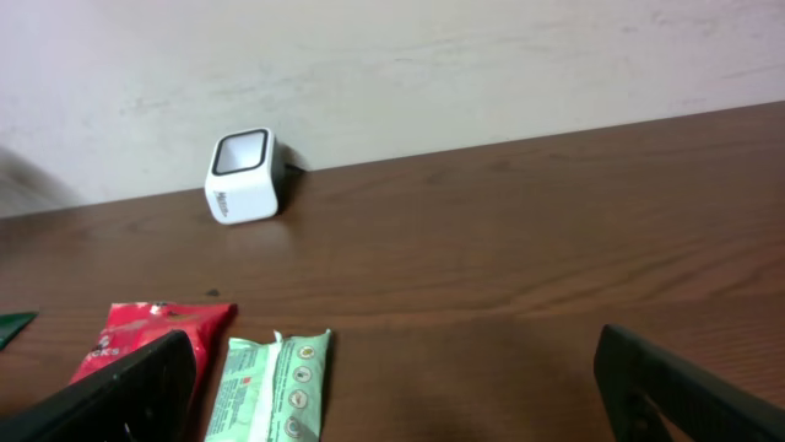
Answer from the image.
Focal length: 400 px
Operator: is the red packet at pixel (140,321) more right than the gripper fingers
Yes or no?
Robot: No.
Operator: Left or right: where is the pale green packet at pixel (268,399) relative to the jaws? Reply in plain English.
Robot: Compared with the jaws, the pale green packet at pixel (268,399) is off to the left.
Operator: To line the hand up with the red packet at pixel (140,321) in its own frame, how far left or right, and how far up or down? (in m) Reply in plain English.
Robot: The sideways and vertical offset from the gripper's axis to the red packet at pixel (140,321) is 0.217 m to the left and 0.151 m down.
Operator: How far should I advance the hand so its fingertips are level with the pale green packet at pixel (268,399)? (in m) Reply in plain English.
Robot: Ignoring sideways offset, the pale green packet at pixel (268,399) is ahead of the fingertips along the gripper's pointing direction by 0.110 m.
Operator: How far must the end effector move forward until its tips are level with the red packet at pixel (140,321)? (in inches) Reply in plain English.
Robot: Along where the gripper points, the separation between its tips and the red packet at pixel (140,321) is 7.9 in.
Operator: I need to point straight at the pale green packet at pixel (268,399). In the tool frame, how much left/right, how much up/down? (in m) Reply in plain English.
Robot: The alignment correction needed for the pale green packet at pixel (268,399) in gripper coordinates is 0.078 m to the left and 0.138 m down.
